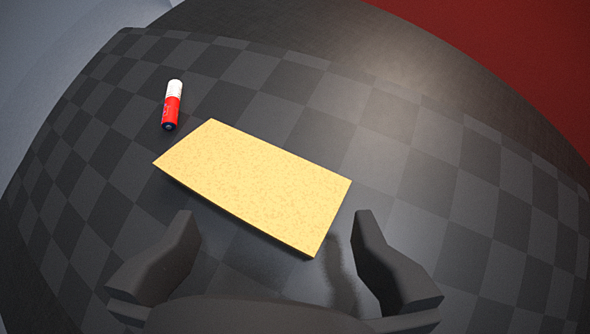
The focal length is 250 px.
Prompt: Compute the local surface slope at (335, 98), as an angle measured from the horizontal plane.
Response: 0°.

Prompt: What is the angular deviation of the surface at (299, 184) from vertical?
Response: 66°.

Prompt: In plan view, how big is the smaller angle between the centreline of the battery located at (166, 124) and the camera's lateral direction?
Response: 81°.

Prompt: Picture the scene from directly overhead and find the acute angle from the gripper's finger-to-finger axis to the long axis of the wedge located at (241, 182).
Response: 28°.

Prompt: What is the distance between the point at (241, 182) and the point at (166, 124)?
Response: 9.2 cm.

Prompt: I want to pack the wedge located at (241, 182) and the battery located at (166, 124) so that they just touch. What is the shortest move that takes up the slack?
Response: 2.2 cm.

